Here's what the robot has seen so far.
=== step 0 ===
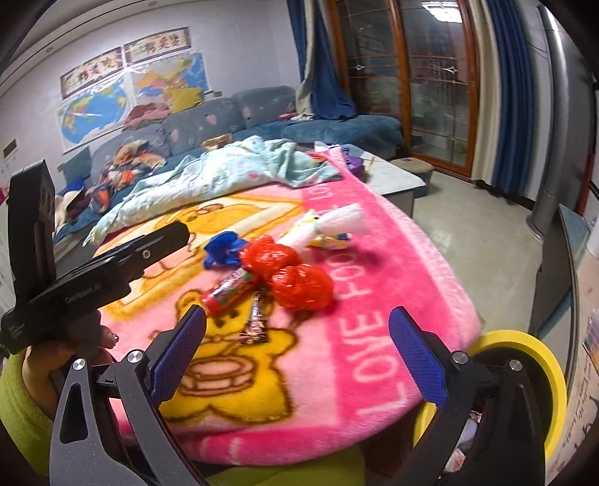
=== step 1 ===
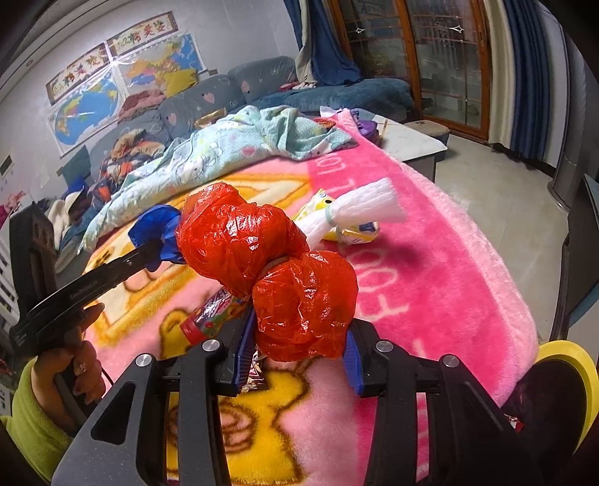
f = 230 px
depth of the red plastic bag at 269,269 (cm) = 10.7
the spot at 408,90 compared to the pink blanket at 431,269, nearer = pink blanket at 431,269
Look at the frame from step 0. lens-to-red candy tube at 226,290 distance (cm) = 28.9
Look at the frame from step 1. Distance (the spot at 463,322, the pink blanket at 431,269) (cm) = 6.8
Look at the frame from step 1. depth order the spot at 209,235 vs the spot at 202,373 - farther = spot at 209,235
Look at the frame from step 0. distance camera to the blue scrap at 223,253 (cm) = 35.3
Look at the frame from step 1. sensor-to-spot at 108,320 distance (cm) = 27.3
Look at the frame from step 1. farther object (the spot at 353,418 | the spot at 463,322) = spot at 463,322
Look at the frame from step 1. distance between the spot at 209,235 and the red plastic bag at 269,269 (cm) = 4.0
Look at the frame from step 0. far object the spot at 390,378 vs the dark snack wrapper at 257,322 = dark snack wrapper at 257,322
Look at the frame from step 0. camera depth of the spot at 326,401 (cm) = 18.4
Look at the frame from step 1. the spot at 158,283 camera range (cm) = 28.4
